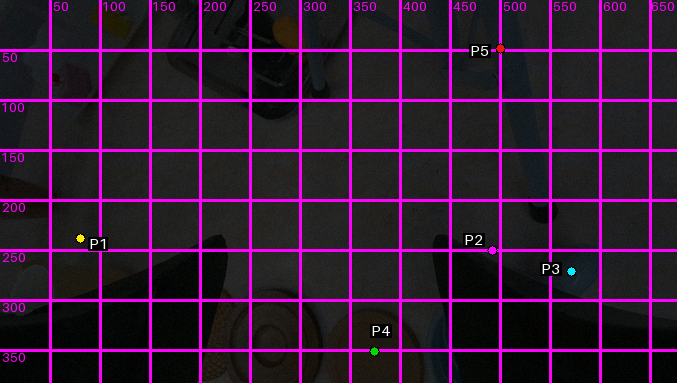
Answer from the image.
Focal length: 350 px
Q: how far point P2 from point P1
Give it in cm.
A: 56.9 cm.
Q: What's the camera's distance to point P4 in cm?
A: 30.8 cm.
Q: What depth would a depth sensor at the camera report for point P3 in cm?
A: 22.5 cm.
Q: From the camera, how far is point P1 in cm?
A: 51.7 cm.
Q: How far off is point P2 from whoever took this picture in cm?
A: 28.8 cm.
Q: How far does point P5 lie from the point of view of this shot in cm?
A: 15.3 cm.
